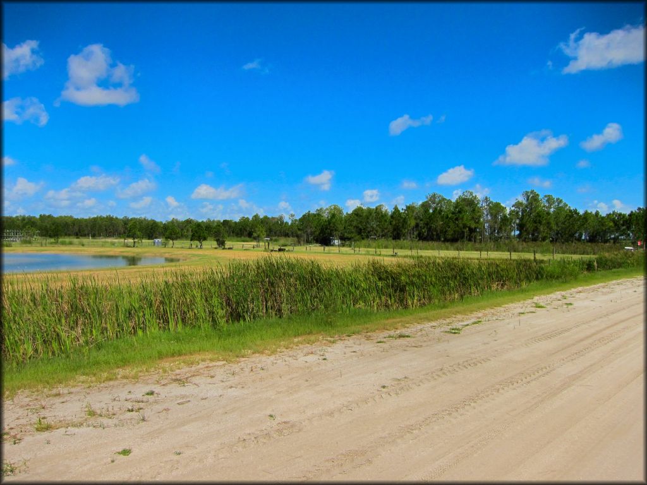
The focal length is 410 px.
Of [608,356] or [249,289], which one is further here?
[249,289]

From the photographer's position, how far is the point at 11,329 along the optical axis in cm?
848

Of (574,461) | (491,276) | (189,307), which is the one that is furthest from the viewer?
(491,276)

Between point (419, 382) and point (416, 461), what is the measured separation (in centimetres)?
222

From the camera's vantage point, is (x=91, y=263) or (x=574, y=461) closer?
(x=574, y=461)

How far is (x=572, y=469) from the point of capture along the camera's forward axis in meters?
3.46

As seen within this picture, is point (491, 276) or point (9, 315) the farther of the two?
point (491, 276)

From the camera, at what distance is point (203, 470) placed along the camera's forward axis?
3.54 metres

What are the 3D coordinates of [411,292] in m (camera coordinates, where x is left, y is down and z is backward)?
(-3.28, 1.85, -15.25)

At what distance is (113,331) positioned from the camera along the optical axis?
385 inches

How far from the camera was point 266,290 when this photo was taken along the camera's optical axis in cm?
1264

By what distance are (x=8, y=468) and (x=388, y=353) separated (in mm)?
5701

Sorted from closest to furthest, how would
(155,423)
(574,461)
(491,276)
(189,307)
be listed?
(574,461) < (155,423) < (189,307) < (491,276)

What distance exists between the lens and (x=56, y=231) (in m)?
66.6

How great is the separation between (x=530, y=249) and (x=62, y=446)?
63656 millimetres

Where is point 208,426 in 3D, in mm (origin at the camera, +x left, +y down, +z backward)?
(1252, 2011, -4469)

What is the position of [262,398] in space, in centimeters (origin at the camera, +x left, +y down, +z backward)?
(79, 203, -532)

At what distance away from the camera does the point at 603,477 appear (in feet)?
10.7

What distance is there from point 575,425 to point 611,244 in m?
67.0

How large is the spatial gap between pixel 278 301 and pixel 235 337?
354cm

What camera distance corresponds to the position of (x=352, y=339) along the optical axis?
9.08 meters

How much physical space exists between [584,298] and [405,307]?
6952mm

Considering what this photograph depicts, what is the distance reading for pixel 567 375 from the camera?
19.4 feet
